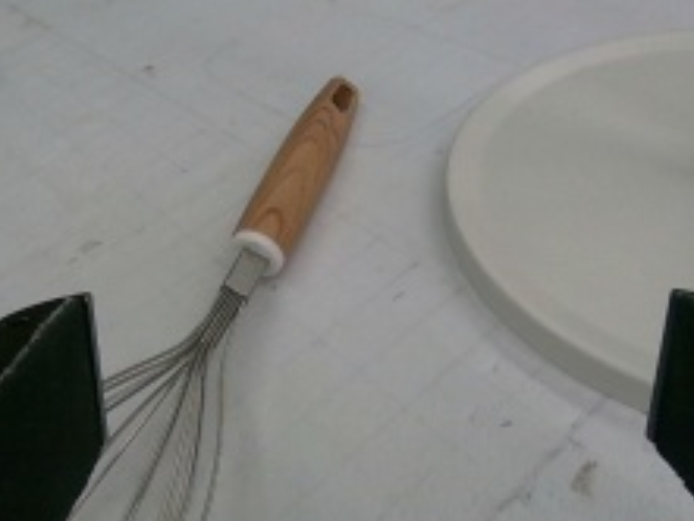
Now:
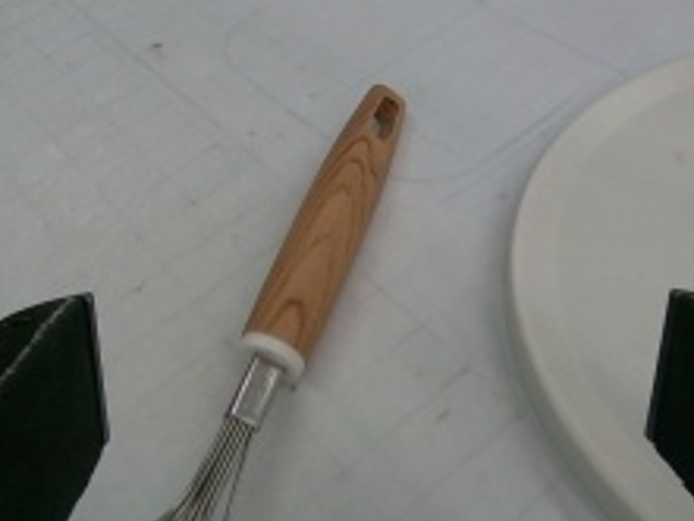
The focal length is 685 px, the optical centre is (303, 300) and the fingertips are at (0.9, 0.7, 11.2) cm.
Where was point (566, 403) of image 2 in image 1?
[496, 272]
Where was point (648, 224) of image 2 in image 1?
[552, 159]
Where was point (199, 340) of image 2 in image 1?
[193, 262]
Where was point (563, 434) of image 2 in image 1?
[496, 295]
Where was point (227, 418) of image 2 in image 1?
[221, 290]
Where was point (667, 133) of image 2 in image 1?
[562, 101]
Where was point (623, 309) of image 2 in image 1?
[538, 215]
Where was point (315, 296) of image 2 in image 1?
[291, 209]
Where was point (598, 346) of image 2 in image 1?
[523, 241]
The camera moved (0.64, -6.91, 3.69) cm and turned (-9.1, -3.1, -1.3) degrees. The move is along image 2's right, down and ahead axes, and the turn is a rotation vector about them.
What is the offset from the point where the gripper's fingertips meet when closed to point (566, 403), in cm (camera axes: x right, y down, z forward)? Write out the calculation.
Same point in image 1: (496, 272)
Lens distortion: small
Without the rotation = (496, 272) rotated by (9.1, 3.1, 1.3) degrees = (543, 165)
Shift in y = 165 - 403 = -238 px
Pixels from centre = 165 - 300 = -135 px
Depth = (focal length × move down - pixels from centre × move ahead) / shift = (685 × (-6.91) - (-135) × 3.69) / (-238) = (-4733.35 - (-498.15)) / (-238) = -4235.2 / (-238) = 17.8 cm
Right of the camera = (x - centre x) × depth / focal length = (566 - 303) × 17.8 / 685 = 6.8 cm
Down from the camera = (y - centre y) × depth / focal length = (403 - 300) × 17.8 / 685 = 2.7 cm
From the fingertips = (right, down, depth) - fingertips = (6.8, 2.7, 17.8) - (0.9, 0.7, 11.2) = (5.9, 2.0, 6.6) cm
Between the fingers? no
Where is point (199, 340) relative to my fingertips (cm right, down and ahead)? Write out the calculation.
Same point in image 1: (193, 262)
Lens distortion: small
Without the rotation = (193, 262) rotated by (9.1, 3.1, 1.3) degrees = (231, 149)
Shift in y = 149 - 340 = -191 px
Pixels from centre = 149 - 300 = -151 px
Depth = (focal length × move down - pixels from centre × move ahead) / shift = (685 × (-6.91) - (-151) × 3.69) / (-191) = (-4733.35 - (-557.19)) / (-191) = -4176.16 / (-191) = 21.9 cm
Right of the camera = (x - centre x) × depth / focal length = (199 - 303) × 21.9 / 685 = -3.3 cm
Down from the camera = (y - centre y) × depth / focal length = (340 - 300) × 21.9 / 685 = 1.3 cm
From the fingertips = (right, down, depth) - fingertips = (-3.3, 1.3, 21.9) - (0.9, 0.7, 11.2) = (-4.2, 0.6, 10.7) cm
Between the fingers? no
